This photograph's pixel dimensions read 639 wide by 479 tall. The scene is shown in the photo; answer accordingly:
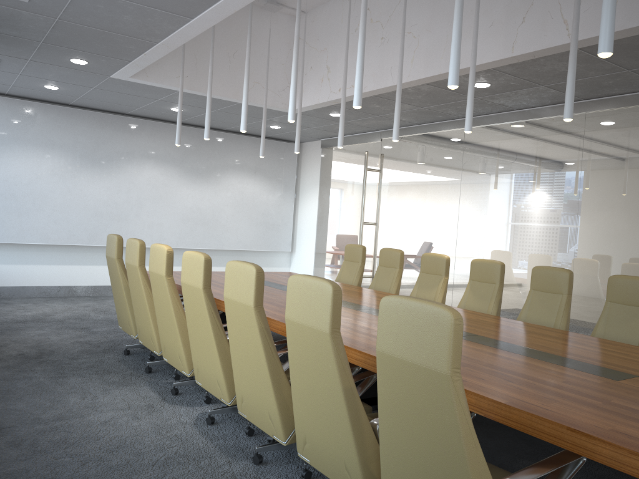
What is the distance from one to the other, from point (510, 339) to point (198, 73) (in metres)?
5.98

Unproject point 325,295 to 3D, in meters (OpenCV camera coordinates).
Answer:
(0.03, 0.28, 2.79)

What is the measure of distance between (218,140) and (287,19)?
343 centimetres

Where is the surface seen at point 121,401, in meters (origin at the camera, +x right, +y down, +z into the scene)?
(-1.74, 1.43, 4.87)

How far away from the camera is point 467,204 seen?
28.6 ft

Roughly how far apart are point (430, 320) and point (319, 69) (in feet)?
22.5

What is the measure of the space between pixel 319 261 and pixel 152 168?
3936mm

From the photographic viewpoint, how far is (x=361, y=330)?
13.8 feet

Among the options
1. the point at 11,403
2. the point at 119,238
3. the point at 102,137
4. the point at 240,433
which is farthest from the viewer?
the point at 102,137

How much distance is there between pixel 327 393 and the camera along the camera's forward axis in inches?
114

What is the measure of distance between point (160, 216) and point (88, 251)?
1490 mm

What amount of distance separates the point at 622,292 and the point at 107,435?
449 cm

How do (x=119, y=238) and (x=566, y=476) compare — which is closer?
(x=566, y=476)

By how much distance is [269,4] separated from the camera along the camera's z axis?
826 centimetres

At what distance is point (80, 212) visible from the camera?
33.2ft

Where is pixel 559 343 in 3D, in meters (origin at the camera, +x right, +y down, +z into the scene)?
(1.83, 0.79, 4.23)

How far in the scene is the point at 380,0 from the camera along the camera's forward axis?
7.29m

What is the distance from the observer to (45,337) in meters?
7.04

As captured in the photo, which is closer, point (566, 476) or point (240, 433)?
point (566, 476)

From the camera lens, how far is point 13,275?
9760 mm

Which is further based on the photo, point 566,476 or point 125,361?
point 125,361

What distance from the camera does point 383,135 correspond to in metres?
10.4

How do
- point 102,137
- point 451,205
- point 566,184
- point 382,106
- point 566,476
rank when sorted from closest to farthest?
point 566,476 < point 566,184 < point 382,106 < point 451,205 < point 102,137
